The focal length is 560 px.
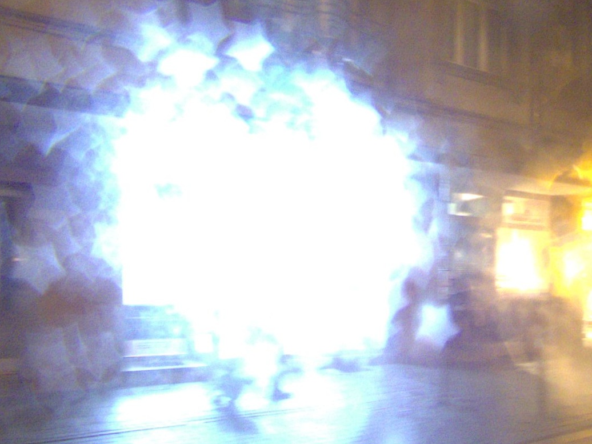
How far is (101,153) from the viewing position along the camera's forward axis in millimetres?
7080

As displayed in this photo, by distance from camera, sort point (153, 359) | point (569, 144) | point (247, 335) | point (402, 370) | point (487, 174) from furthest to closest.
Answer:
point (569, 144) → point (487, 174) → point (402, 370) → point (153, 359) → point (247, 335)

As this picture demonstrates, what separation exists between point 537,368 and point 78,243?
5437 millimetres

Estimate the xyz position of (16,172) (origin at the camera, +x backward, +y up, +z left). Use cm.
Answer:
(-663, 53, 322)

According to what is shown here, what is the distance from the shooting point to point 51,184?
22.2 feet

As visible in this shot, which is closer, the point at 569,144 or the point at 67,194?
the point at 67,194

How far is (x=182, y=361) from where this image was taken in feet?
26.6

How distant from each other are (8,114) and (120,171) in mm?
1382

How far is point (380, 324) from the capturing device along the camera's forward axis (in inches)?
366

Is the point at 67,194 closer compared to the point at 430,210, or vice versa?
the point at 67,194

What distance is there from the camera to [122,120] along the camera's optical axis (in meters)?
6.56

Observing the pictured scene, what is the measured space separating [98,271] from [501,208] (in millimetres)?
7260

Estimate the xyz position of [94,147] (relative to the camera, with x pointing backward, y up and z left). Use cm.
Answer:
(-702, 87, 247)

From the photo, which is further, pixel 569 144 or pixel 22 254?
pixel 569 144

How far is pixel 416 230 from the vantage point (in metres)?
9.47

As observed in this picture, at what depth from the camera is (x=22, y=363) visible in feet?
22.3

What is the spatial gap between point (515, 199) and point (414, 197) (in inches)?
134

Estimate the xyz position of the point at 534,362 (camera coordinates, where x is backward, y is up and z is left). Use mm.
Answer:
(-5798, -1427, -2518)

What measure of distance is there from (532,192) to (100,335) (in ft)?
27.5

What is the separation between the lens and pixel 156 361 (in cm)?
789

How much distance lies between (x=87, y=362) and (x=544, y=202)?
8956 mm

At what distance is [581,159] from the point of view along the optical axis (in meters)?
12.0

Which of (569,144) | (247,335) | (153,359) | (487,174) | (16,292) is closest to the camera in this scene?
(247,335)
